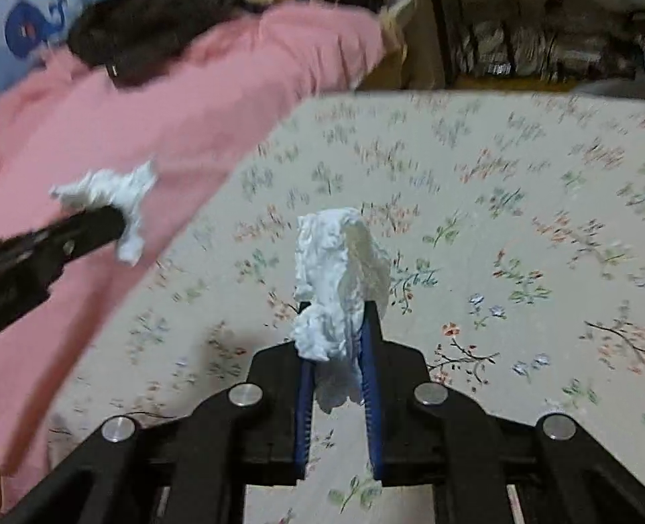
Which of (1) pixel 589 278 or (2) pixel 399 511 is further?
(1) pixel 589 278

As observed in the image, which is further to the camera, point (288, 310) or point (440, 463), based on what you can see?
point (288, 310)

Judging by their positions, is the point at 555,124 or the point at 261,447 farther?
the point at 555,124

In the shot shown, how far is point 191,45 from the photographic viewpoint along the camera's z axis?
26.73 inches

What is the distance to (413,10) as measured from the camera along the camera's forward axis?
98.4 cm

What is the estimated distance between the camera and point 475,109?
42.1 cm

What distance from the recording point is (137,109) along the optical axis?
55.6cm

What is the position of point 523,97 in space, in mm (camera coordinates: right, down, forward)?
(233, -185, 409)

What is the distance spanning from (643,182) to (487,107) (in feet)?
0.664

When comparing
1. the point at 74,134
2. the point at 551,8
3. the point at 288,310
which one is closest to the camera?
the point at 288,310

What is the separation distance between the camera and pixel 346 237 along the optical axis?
124 millimetres

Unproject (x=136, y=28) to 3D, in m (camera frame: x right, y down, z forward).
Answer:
(-0.488, -0.581, 0.858)

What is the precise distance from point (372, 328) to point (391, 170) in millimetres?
309

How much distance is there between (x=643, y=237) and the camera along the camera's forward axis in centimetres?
24.4

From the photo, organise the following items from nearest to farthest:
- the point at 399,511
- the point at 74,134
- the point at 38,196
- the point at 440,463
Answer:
1. the point at 440,463
2. the point at 399,511
3. the point at 38,196
4. the point at 74,134

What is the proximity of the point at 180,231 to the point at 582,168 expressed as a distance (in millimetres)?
399

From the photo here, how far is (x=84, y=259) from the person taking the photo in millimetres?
356

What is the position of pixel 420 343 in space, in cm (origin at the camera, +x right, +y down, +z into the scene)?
(6.2, 5.3, 25.7)

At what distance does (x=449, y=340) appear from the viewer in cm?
25.1

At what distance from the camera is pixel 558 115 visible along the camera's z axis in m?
0.372

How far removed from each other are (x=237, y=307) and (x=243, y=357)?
0.160ft

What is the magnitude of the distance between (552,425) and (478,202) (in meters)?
0.286

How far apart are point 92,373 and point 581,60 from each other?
1578mm
